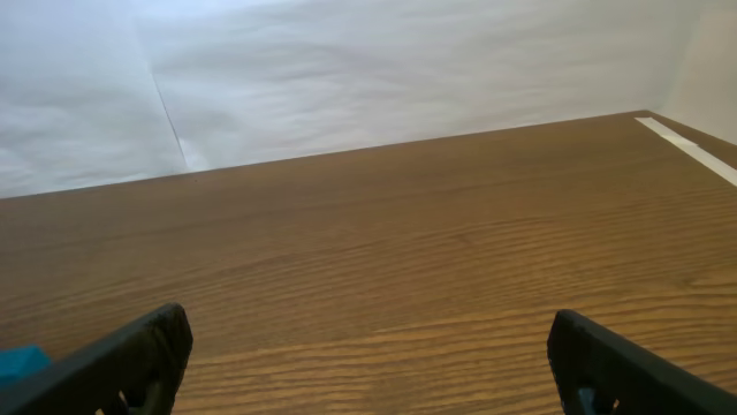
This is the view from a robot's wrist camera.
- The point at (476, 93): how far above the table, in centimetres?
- 7.0 centimeters.
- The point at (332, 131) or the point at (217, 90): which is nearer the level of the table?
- The point at (332, 131).
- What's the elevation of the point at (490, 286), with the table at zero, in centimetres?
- 0.0 centimeters.
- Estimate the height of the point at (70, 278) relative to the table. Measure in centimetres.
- 0.0 centimeters.
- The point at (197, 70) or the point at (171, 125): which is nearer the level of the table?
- The point at (171, 125).
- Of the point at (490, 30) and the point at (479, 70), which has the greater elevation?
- The point at (490, 30).
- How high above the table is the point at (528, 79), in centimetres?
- 8.3 centimeters.
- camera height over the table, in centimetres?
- 25.4 centimeters.
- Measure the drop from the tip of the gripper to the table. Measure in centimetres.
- 17.5 centimeters.
